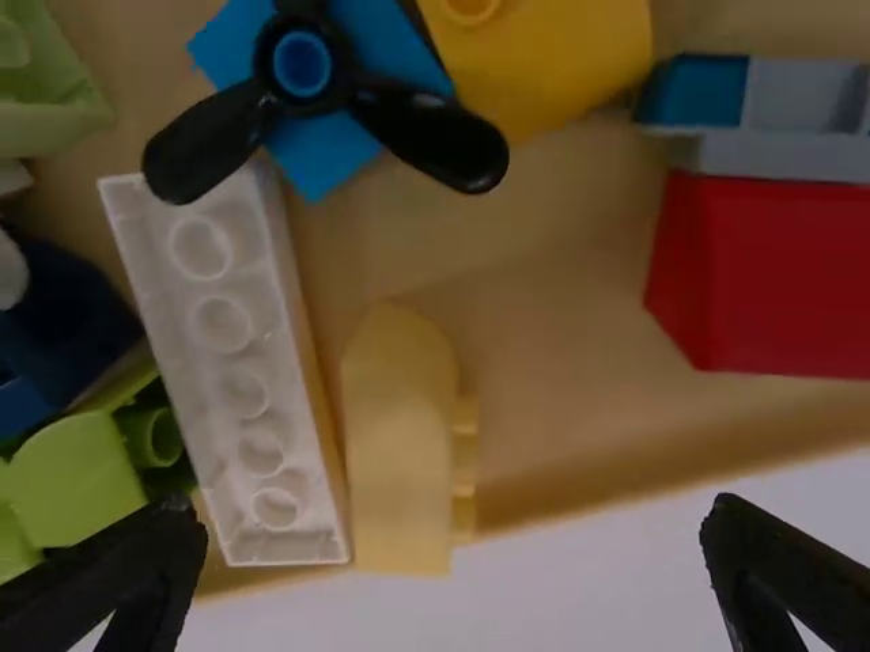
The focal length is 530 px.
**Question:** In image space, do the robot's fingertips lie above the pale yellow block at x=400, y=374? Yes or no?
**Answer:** No.

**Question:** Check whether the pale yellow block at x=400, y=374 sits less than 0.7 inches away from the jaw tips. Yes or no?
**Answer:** No.

